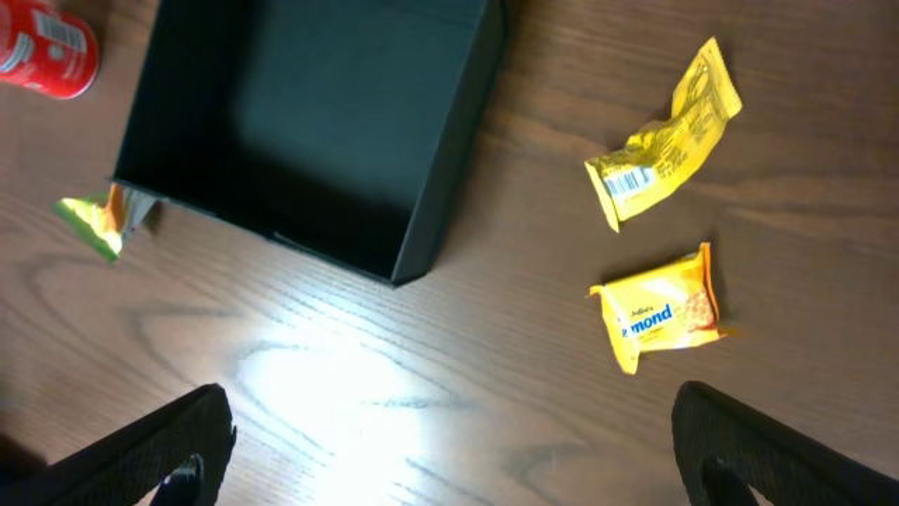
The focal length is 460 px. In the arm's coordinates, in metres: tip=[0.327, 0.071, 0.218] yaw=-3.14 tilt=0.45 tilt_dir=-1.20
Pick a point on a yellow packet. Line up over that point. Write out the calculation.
Yellow packet: at (638, 174)
Going straight down, the gripper lands at: (502, 297)
Error right in the image ≈ 0.080 m
Error up in the image ≈ 0.079 m
Image right, in the arm's axes = (cos(yaw), sin(yaw)) = (cos(-3.14), sin(-3.14)) = (-1.000, -0.002)
Image up, in the arm's axes = (-sin(yaw), cos(yaw)) = (0.002, -1.000)
Move = error right × image right + error up × image up = 0.080 × (-1.000, -0.002) + 0.079 × (0.002, -1.000) = (-0.080, -0.079) m
Target = tip + move = (0.327, 0.071) + (-0.080, -0.079) = (0.247, -0.008) m
Distance to move = √((-0.080)² + (-0.079)²) = 0.112 m
Lined up before the move (within 0.02 m)? 0.112 ≥ 0.02, so no
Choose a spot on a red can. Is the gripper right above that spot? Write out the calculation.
Red can: at (48, 41)
Going straight down, the gripper lands at: (502, 297)
Error right in the image ≈ -0.330 m
Error up in the image ≈ 0.183 m
Image right, in the arm's axes = (cos(yaw), sin(yaw)) = (cos(-3.14), sin(-3.14)) = (-1.000, -0.002)
Image up, in the arm's axes = (-sin(yaw), cos(yaw)) = (0.002, -1.000)
Move = error right × image right + error up × image up = -0.330 × (-1.000, -0.002) + 0.183 × (0.002, -1.000) = (0.330, -0.182) m
Target = tip + move = (0.327, 0.071) + (0.330, -0.182) = (0.657, -0.111) m
Distance to move = √(0.330² + (-0.182)²) = 0.377 m
Lined up (within 0.02 m)? 0.377 ≥ 0.02, so no
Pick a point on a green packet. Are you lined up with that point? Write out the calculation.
Green packet: at (104, 217)
Going straight down, the gripper lands at: (502, 297)
Error right in the image ≈ -0.286 m
Error up in the image ≈ 0.054 m
Image right, in the arm's axes = (cos(yaw), sin(yaw)) = (cos(-3.14), sin(-3.14)) = (-1.000, -0.002)
Image up, in the arm's axes = (-sin(yaw), cos(yaw)) = (0.002, -1.000)
Move = error right × image right + error up × image up = -0.286 × (-1.000, -0.002) + 0.054 × (0.002, -1.000) = (0.286, -0.053) m
Target = tip + move = (0.327, 0.071) + (0.286, -0.053) = (0.613, 0.018) m
Distance to move = √(0.286² + (-0.053)²) = 0.291 m
Lined up (within 0.02 m)? 0.291 ≥ 0.02, so no
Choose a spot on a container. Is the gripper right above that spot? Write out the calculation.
Container: at (311, 99)
Going straight down, the gripper lands at: (502, 297)
Error right in the image ≈ -0.144 m
Error up in the image ≈ 0.144 m
Image right, in the arm's axes = (cos(yaw), sin(yaw)) = (cos(-3.14), sin(-3.14)) = (-1.000, -0.002)
Image up, in the arm's axes = (-sin(yaw), cos(yaw)) = (0.002, -1.000)
Move = error right × image right + error up × image up = -0.144 × (-1.000, -0.002) + 0.144 × (0.002, -1.000) = (0.144, -0.144) m
Target = tip + move = (0.327, 0.071) + (0.144, -0.144) = (0.471, -0.073) m
Distance to move = √(0.144² + (-0.144)²) = 0.204 m
Lined up (within 0.02 m)? 0.204 ≥ 0.02, so no
